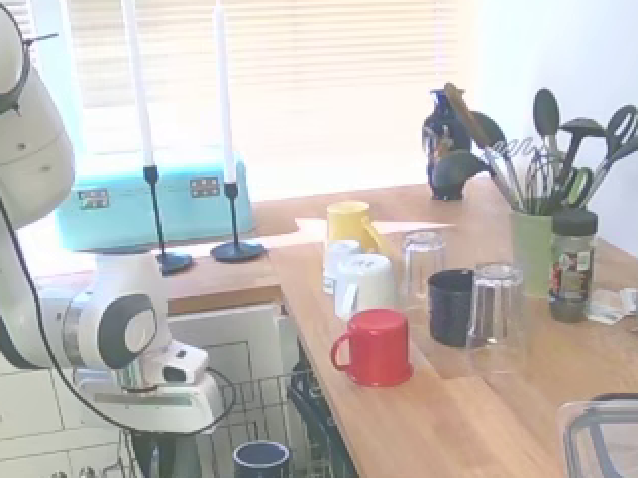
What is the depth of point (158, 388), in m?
1.051
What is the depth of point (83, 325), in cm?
90.8
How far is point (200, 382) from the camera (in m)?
1.042
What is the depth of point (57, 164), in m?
0.768
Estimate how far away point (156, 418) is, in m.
1.071
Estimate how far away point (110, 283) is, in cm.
94.4
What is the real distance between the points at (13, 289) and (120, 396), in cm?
23.5
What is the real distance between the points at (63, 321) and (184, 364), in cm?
17.3
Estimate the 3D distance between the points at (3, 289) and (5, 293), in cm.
0.6
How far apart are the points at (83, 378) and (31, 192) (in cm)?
36.9
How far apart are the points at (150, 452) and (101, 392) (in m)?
0.110
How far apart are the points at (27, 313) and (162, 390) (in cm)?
21.0
